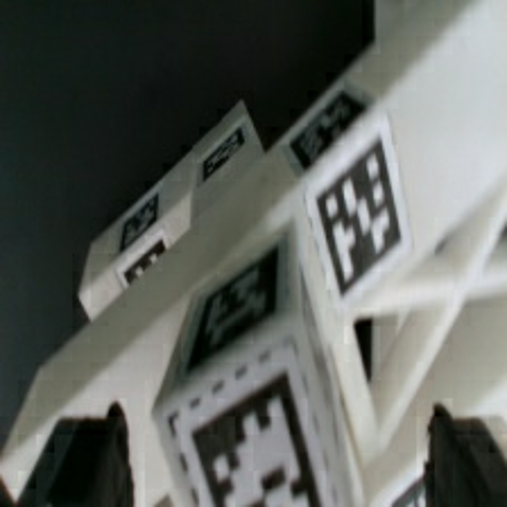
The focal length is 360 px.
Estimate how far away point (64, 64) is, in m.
0.17
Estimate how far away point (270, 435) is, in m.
0.07
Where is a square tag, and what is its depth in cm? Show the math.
Pixel: (356, 204)
Endpoints: (313, 222), (404, 203)
Span in the image = √((404 - 313)² + (222 - 203)²) = 93 px
True span ≈ 2.7 cm
Distance from the camera = focal length × true span / span in the image = 360 × 2.7 / 93 = 10.5 cm
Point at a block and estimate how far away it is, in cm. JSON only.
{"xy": [247, 410], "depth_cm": 6.7}
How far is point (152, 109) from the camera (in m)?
0.18
